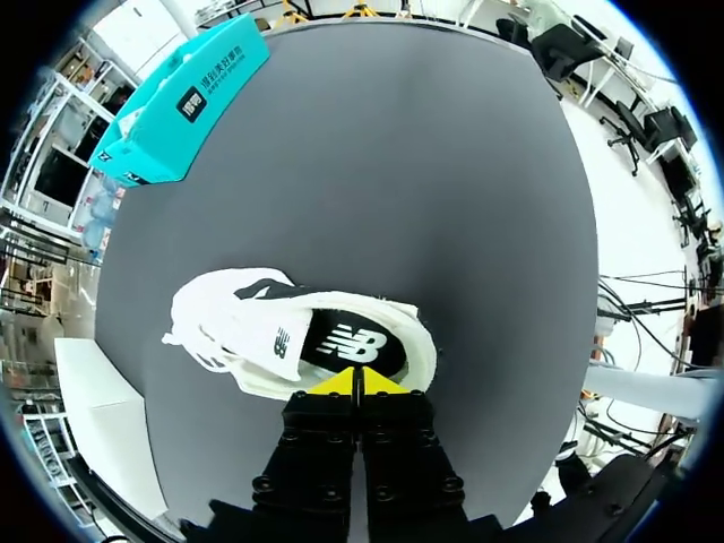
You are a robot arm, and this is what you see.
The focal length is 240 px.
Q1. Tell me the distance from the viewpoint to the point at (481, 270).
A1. ~24.1 cm

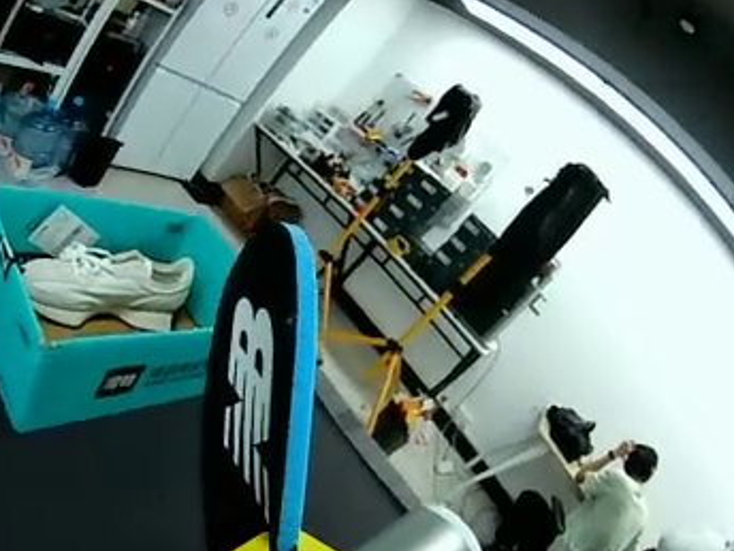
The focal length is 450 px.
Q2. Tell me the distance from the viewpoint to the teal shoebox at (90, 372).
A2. ~40.4 cm

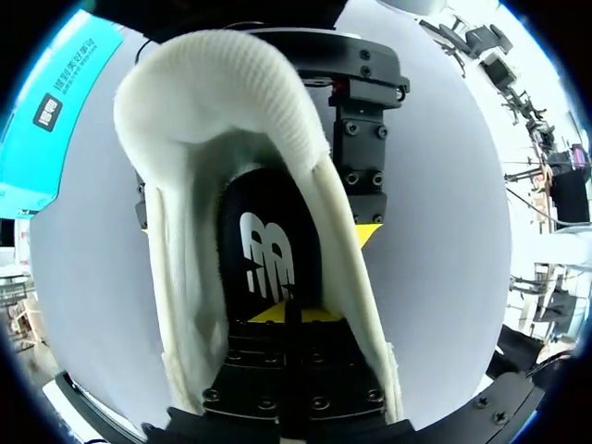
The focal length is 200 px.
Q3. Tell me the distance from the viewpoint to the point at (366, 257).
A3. ~14.0 cm

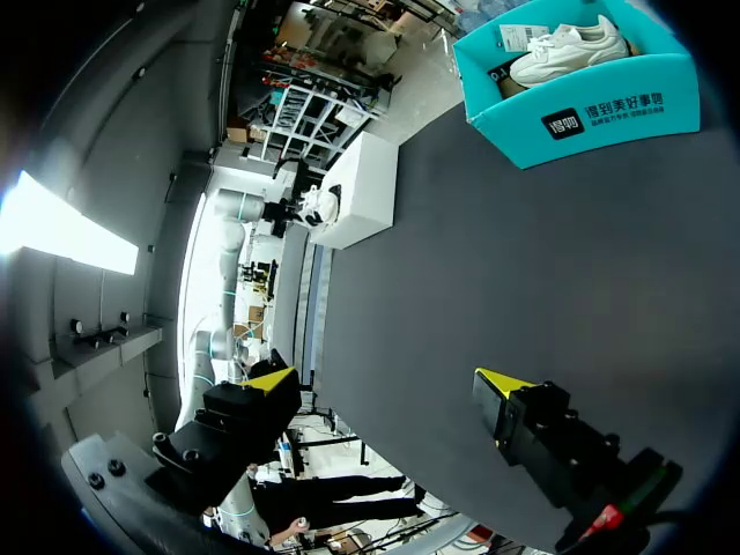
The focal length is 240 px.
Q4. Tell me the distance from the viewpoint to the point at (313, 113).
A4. ~338.5 cm

